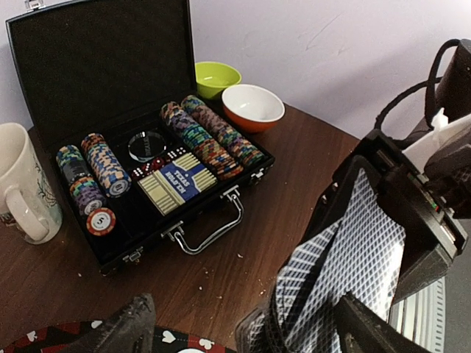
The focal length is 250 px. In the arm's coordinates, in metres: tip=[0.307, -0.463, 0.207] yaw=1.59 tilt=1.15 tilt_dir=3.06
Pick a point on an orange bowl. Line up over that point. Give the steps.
Orange bowl: at (252, 107)
Spot straight below the gripper: (210, 339)
Gap right in the image: about 0.048 m
Gap up in the image: about 0.399 m
Image right, in the arm's axes = (cos(yaw), sin(yaw)) = (cos(1.59), sin(1.59)) = (-0.019, 1.000)
Image up, in the arm's axes = (-sin(yaw), cos(yaw)) = (-1.000, -0.019)
Move = gap right * image right + gap up * image up = 0.048 * (-0.019, 1.000) + 0.399 * (-1.000, -0.019) = (-0.400, 0.040) m
New position = tip + move = (0.307, -0.463) + (-0.400, 0.040) = (-0.093, -0.423) m
Distance to move = sqrt((-0.400)^2 + 0.040^2) = 0.402 m
Lined up before the move (within 0.02 m)? 0.402 >= 0.02, so no
